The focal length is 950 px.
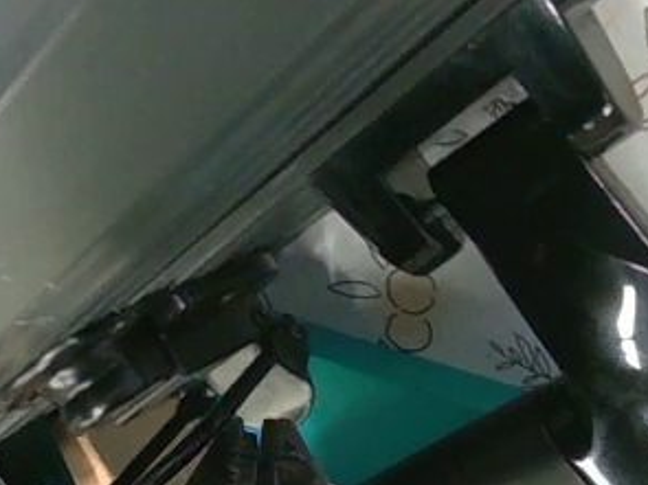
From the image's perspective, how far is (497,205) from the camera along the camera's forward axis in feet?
0.387

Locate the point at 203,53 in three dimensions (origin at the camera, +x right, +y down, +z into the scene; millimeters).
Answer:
(-10, -15, 75)

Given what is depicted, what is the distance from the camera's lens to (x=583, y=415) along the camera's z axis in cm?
12.5

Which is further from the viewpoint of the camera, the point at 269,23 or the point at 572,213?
the point at 572,213

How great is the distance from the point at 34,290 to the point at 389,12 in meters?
0.043

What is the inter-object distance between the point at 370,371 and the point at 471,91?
2.93 inches

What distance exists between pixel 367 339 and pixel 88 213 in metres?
0.102

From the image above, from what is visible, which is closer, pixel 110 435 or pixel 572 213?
pixel 572 213

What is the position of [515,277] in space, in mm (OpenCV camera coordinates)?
(24, 5, 120)

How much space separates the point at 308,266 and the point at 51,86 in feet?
0.358

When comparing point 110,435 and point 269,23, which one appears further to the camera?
point 110,435

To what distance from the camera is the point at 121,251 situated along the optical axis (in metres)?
0.098

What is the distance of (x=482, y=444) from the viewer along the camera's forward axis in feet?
0.441

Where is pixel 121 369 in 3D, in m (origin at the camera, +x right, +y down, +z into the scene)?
(-0.028, 0.018, 0.130)

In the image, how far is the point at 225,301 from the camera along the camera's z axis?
0.476ft

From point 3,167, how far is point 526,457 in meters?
0.082

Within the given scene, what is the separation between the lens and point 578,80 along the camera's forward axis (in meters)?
0.107

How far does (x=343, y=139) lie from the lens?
0.378 ft

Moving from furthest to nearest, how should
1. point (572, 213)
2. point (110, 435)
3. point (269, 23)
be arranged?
point (110, 435), point (572, 213), point (269, 23)

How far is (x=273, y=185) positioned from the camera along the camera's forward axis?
0.381ft

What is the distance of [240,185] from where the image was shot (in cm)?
10.4

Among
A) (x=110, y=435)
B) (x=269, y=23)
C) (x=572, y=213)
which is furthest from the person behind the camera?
(x=110, y=435)
